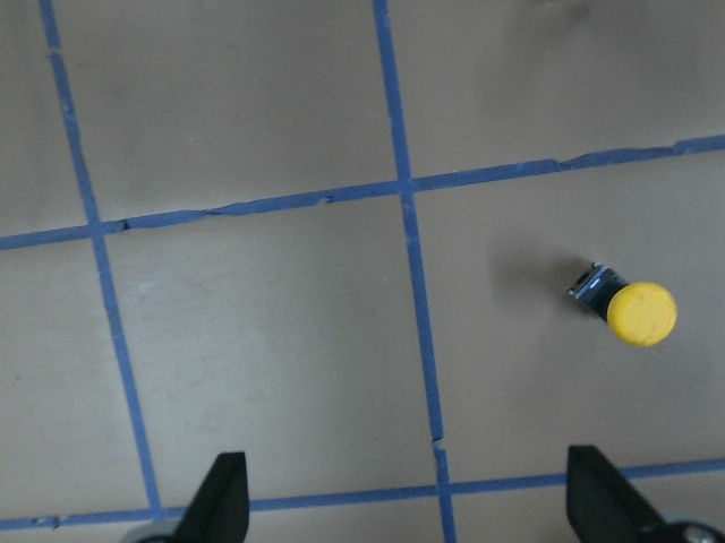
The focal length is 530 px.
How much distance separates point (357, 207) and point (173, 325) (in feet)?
0.559

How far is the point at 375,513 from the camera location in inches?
16.63

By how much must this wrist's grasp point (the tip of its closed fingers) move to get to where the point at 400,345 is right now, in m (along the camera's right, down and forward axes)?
(0.015, -0.002, 0.238)

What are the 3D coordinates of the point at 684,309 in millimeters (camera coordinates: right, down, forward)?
(230, 27, 377)

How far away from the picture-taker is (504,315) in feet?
1.273

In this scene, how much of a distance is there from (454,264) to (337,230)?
0.090 metres

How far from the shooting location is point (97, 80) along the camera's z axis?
0.383 metres

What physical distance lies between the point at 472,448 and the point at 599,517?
0.966ft

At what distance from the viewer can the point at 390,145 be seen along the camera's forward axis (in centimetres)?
37.5

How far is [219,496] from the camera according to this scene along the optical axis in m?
0.121

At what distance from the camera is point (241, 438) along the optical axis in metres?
0.421

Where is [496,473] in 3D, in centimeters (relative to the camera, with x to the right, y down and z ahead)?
(10.2, 15.7, 40.9)

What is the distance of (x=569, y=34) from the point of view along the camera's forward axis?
353 mm

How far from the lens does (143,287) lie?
16.02 inches

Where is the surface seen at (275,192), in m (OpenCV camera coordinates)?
(-0.065, -0.058, 0.387)

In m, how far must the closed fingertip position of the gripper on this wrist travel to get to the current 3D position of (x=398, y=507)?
0.291

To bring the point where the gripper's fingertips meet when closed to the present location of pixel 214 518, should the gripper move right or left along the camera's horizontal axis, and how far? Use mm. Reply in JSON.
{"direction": "left", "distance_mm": 45}

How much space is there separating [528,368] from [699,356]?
12.2 centimetres

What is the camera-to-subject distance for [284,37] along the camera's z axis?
1.208 ft

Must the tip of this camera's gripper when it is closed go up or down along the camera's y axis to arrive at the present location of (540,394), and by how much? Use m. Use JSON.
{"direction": "down", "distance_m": 0.035}

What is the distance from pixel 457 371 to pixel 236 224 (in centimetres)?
19.9

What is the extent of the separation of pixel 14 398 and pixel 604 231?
0.481 meters

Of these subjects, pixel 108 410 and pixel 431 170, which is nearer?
pixel 431 170

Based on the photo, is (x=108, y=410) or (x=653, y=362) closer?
(x=653, y=362)

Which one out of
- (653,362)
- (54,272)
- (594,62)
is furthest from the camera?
(54,272)

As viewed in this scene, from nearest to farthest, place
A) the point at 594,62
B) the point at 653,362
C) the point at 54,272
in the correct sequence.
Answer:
the point at 594,62, the point at 653,362, the point at 54,272

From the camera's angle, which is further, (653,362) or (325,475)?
(325,475)
